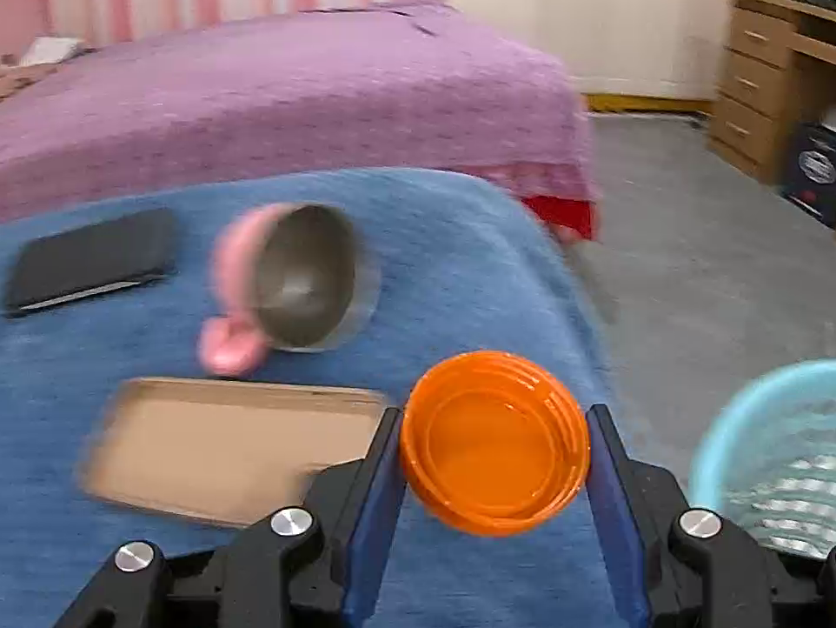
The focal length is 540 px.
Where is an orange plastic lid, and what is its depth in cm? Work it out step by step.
Pixel: (495, 437)
Endpoints: (494, 351), (494, 536)
Span in pixels = 536 - 351 = 185 px
Actual span ≈ 3.9 cm
Distance from the camera = focal length × actual span / span in pixels = 540 × 3.9 / 185 = 11.4 cm
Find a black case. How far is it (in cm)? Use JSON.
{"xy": [119, 253], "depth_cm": 32.0}
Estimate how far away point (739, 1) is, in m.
1.76
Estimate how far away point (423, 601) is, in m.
0.17
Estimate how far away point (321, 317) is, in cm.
28.8
